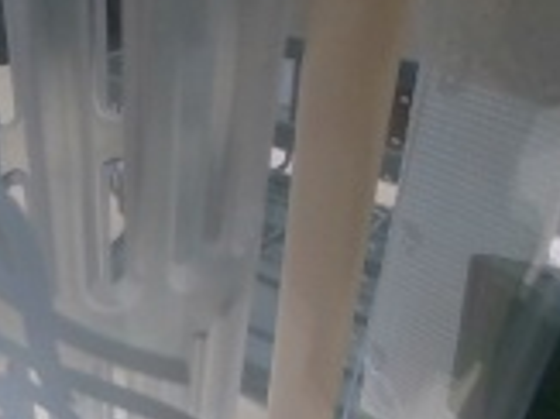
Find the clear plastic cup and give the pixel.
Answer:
[163, 218]

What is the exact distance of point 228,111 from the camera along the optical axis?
58mm

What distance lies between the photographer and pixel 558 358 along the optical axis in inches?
3.30

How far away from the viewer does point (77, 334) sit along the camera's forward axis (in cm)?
6.4

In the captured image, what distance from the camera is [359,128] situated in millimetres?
60

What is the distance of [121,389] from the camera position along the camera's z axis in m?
0.066
